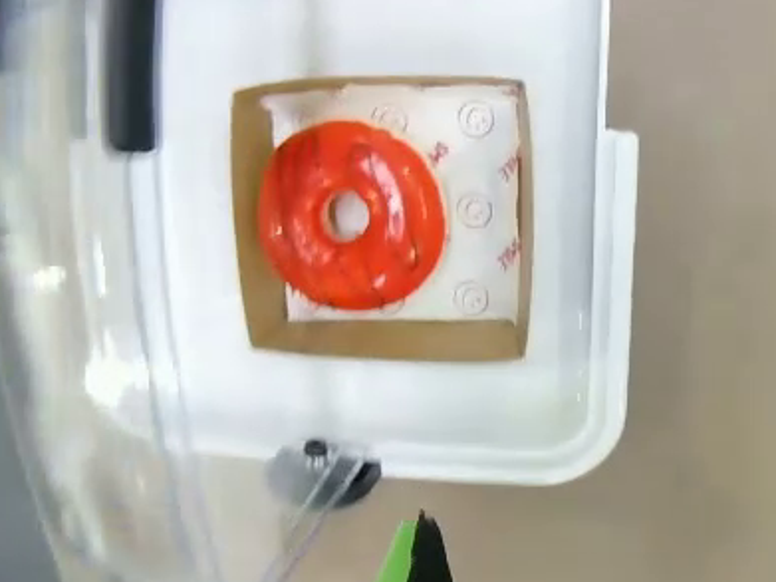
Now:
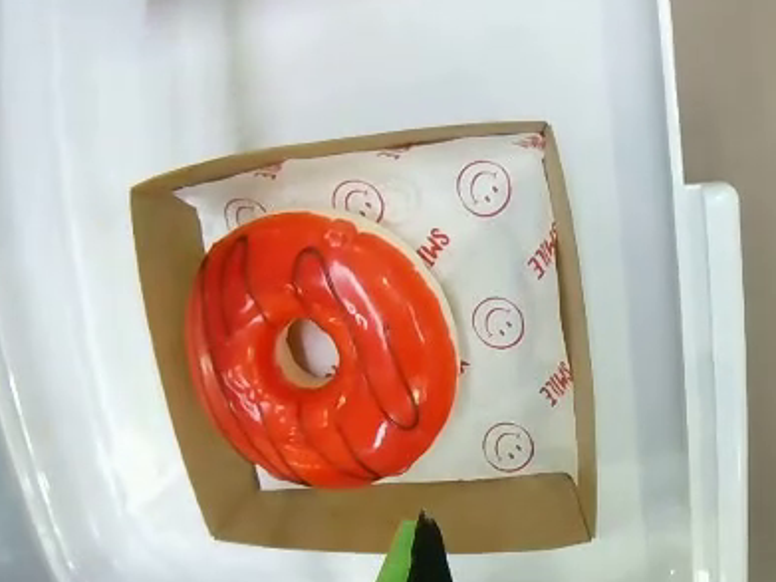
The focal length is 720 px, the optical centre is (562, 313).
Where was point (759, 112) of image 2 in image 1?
[667, 88]
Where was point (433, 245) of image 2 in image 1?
[437, 153]
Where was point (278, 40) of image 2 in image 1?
[348, 5]
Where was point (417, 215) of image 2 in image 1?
[429, 131]
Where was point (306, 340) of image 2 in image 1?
[343, 207]
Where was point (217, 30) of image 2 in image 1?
out of view
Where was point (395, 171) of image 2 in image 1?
[418, 101]
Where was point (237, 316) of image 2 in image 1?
[304, 185]
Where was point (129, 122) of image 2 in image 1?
[233, 46]
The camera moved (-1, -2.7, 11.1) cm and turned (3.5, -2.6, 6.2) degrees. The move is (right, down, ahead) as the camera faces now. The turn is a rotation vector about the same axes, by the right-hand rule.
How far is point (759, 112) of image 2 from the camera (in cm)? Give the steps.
Match in image 1: (667, 88)
Lens distortion: too large to triangulate
Estimated depth ≈ 22.7 cm
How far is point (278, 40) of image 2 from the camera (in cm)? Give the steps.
Match in image 1: (348, 5)
Lens distortion: too large to triangulate
Estimated depth ≈ 20.1 cm
